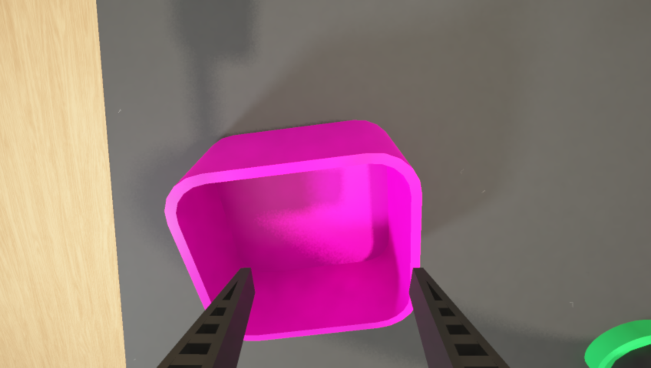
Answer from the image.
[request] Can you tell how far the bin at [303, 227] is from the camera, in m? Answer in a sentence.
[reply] The scene depth at the bin at [303, 227] is 0.243 m.
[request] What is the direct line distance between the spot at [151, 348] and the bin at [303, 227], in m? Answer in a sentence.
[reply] The straight-line distance between the spot at [151, 348] and the bin at [303, 227] is 0.225 m.
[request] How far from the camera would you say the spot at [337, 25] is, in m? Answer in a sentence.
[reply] The distance between the lens and the spot at [337, 25] is 0.181 m.
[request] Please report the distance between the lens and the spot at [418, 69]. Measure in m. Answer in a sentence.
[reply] In camera coordinates, the spot at [418, 69] has a depth of 0.194 m.
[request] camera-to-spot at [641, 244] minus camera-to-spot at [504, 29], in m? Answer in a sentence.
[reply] Along the optical axis, the spot at [641, 244] lies beyond the spot at [504, 29] by 0.082 m.
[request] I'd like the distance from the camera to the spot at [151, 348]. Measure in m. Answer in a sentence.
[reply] The spot at [151, 348] is at a depth of 0.310 m.
